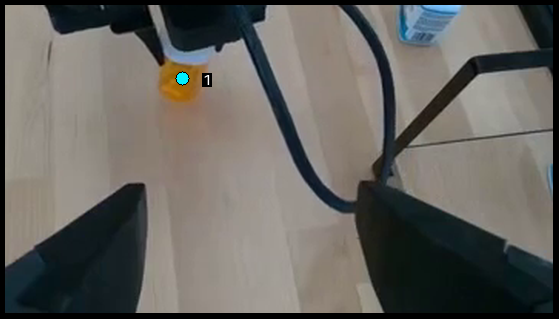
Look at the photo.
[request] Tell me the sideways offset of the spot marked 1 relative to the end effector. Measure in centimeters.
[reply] Left by 3.1 cm.
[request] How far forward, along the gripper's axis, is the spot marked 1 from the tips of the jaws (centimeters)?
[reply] 30.5 cm.
